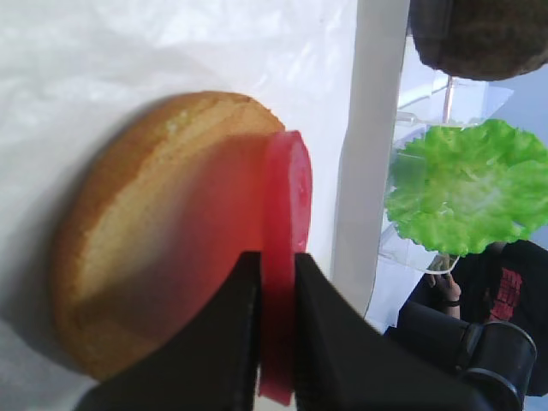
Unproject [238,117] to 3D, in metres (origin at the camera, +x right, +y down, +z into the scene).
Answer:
(-0.011, -0.020, 0.126)

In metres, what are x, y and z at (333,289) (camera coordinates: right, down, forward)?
(0.013, 0.023, 0.094)

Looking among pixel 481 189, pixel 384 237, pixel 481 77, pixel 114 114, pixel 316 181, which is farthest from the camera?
pixel 384 237

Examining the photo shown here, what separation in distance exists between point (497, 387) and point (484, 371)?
0.02 metres

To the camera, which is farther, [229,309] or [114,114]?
[114,114]

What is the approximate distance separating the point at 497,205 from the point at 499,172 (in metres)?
0.03

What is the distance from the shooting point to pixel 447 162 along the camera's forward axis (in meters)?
0.29

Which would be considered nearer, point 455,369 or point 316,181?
point 316,181

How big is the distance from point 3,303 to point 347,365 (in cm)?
8.3

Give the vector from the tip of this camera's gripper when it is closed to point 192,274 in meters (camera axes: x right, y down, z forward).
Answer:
(-0.026, -0.002, 0.003)

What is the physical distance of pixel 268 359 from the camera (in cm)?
9.6

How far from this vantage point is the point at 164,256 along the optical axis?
11.6 centimetres

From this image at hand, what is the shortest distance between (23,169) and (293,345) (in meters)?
0.07

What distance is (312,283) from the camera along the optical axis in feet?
0.32

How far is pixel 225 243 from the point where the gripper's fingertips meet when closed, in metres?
0.02

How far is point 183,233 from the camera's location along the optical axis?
0.12 metres

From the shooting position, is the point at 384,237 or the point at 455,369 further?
the point at 455,369

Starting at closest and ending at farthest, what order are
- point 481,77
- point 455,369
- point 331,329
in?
point 331,329
point 481,77
point 455,369

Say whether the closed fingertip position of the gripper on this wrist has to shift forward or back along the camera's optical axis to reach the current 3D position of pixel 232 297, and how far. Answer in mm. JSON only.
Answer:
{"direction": "back", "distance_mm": 32}

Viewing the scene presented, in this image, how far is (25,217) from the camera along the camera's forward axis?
0.324 ft

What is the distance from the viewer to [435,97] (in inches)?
14.59

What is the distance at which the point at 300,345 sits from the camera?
93 mm

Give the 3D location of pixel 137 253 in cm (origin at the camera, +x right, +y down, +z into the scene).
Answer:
(-3.5, 1.7, 10.8)

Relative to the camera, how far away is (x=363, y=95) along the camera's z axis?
0.717 ft

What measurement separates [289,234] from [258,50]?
0.267 feet

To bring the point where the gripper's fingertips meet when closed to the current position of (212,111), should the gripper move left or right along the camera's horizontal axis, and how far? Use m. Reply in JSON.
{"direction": "left", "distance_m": 0.019}

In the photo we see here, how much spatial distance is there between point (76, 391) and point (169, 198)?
0.214ft
